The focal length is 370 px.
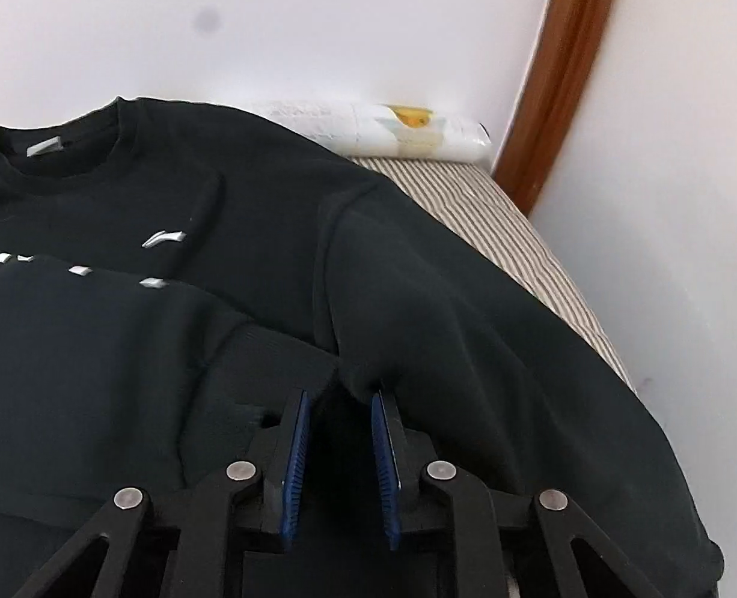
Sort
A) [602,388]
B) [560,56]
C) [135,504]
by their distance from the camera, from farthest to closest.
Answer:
[560,56] > [602,388] > [135,504]

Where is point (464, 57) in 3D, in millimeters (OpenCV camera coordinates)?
(114, -272, 343)

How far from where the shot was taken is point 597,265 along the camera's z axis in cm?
38.9

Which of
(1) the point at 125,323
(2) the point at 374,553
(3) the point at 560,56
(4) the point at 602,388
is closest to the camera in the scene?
(2) the point at 374,553

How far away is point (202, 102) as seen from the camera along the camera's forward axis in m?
0.291

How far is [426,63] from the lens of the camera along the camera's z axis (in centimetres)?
34.1

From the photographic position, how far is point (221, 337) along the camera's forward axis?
0.186 meters

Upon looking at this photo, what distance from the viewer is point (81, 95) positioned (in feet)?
0.786

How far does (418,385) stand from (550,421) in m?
0.112

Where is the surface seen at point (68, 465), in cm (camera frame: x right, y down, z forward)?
(-14.3, 8.0, 12.1)

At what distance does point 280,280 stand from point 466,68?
0.329 metres

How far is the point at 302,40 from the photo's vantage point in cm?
28.9

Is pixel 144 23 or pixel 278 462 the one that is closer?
pixel 278 462

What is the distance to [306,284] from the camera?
23.7 cm

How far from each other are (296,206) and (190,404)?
0.565ft

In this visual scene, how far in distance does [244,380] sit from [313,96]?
0.979ft

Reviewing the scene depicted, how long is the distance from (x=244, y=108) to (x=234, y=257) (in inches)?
6.81

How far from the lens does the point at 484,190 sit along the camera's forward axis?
1.243 feet

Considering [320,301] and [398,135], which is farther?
[398,135]

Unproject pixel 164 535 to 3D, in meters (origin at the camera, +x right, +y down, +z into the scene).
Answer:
(-0.044, 0.052, 0.060)

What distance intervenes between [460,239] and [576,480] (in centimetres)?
20.7

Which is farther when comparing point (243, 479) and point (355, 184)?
point (355, 184)

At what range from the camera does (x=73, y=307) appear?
179mm
